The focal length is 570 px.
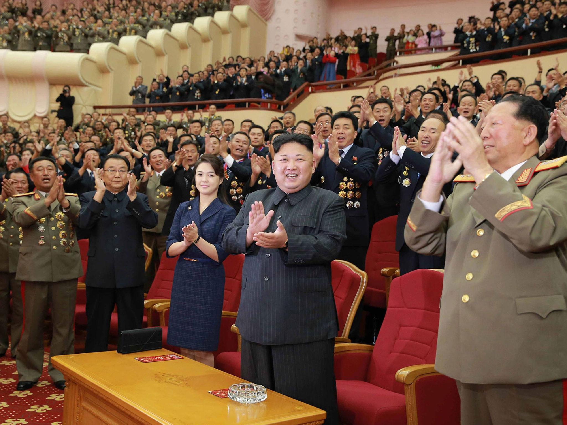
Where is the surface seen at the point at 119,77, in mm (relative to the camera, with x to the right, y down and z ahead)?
(-3791, -3137, 13242)

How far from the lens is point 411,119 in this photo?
186 inches

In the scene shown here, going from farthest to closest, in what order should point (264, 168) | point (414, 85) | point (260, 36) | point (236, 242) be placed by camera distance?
point (260, 36) → point (414, 85) → point (264, 168) → point (236, 242)

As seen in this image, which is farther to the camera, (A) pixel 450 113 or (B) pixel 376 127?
(A) pixel 450 113

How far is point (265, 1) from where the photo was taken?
1548 centimetres

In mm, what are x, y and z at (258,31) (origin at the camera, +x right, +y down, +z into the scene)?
(-679, -4951, 15680)

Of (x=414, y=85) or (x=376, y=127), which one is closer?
(x=376, y=127)

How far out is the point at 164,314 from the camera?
3.45 metres

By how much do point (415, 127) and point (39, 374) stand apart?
3209 mm

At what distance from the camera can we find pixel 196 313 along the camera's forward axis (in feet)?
9.29

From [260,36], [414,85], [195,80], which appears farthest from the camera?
[260,36]

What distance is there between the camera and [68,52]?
13141 millimetres

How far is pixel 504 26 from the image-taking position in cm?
851

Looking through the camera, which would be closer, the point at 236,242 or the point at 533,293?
the point at 533,293

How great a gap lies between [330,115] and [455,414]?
3.43m

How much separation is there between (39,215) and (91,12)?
1363 centimetres

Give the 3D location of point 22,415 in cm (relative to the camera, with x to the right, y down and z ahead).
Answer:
(-127, 99, 278)

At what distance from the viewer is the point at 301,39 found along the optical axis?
50.1ft

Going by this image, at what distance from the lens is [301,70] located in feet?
36.5

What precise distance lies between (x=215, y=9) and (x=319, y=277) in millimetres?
14845

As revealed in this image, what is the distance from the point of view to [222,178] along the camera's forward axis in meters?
3.06

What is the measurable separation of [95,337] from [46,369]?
1.80ft

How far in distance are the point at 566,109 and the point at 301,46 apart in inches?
499
